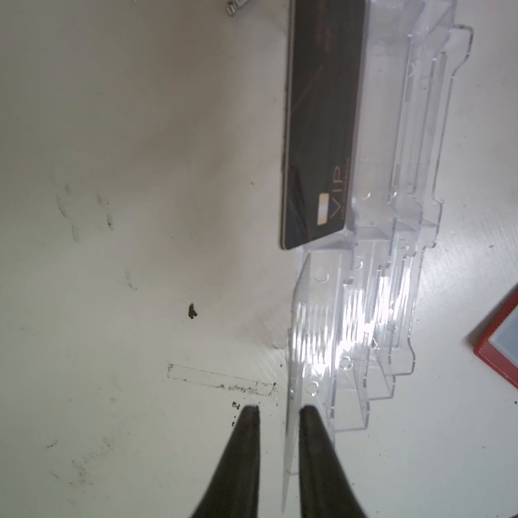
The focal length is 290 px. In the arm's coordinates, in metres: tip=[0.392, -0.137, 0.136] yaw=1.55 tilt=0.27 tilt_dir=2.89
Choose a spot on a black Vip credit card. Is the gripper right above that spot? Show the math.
Black Vip credit card: pixel (326, 22)
Where the gripper would land: (271, 294)
Offset right in the image ≈ 0.016 m
Offset up in the image ≈ 0.117 m
Image right, in the arm's axes = (cos(yaw), sin(yaw)) = (cos(1.55), sin(1.55)) = (0.021, 1.000)
Image up, in the arm's axes = (-sin(yaw), cos(yaw)) = (-1.000, 0.021)
Move = offset right × image right + offset up × image up = 0.016 × (0.021, 1.000) + 0.117 × (-1.000, 0.021) = (-0.117, 0.018) m
Goal = tip + move = (0.392, -0.137) + (-0.117, 0.018) = (0.275, -0.119) m
Length of the move = √((-0.117)² + 0.018²) = 0.118 m
Lined up (within 0.02 m)? 0.118 ≥ 0.02, so no
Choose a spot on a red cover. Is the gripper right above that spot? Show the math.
Red cover: pixel (491, 357)
Where the gripper would land: (271, 294)
Offset right in the image ≈ 0.180 m
Offset up in the image ≈ -0.054 m
Image right, in the arm's axes = (cos(yaw), sin(yaw)) = (cos(1.55), sin(1.55)) = (0.021, 1.000)
Image up, in the arm's axes = (-sin(yaw), cos(yaw)) = (-1.000, 0.021)
Move = offset right × image right + offset up × image up = 0.180 × (0.021, 1.000) + (-0.054) × (-1.000, 0.021) = (0.058, 0.179) m
Goal = tip + move = (0.392, -0.137) + (0.058, 0.179) = (0.450, 0.042) m
Length of the move = √(0.058² + 0.179²) = 0.188 m
Lined up (within 0.02 m)? 0.188 ≥ 0.02, so no
